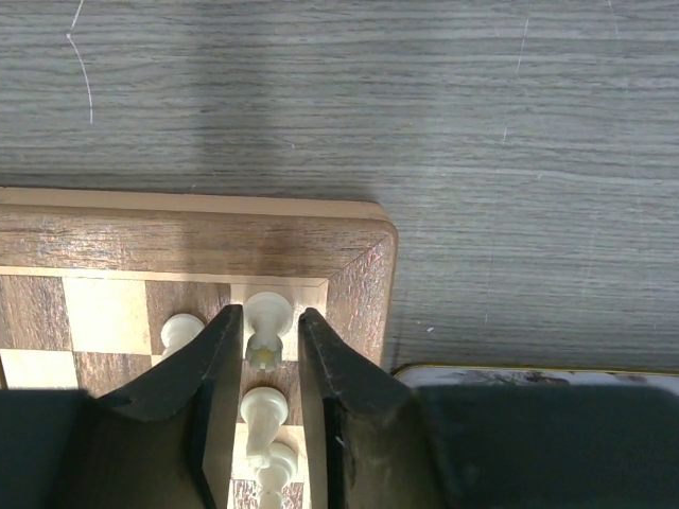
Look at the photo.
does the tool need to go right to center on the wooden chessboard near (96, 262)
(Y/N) N
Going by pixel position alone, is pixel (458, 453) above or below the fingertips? below
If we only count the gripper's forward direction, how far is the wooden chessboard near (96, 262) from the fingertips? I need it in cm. 1.7 cm
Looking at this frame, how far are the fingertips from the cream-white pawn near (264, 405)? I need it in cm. 3.9 cm
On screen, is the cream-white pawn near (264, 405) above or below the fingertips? below
